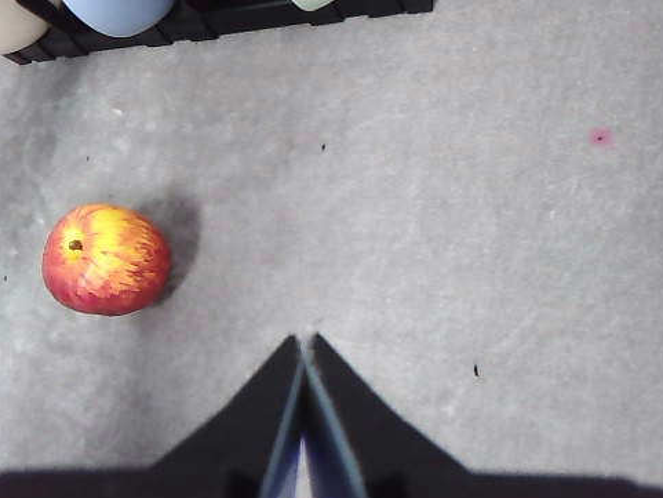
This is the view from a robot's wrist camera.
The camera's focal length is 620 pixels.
- the point at 214,184 z-depth: 0.43 m
- the apple at pixel 106,260 z-depth: 0.38 m
- the point at 207,206 z-depth: 0.42 m
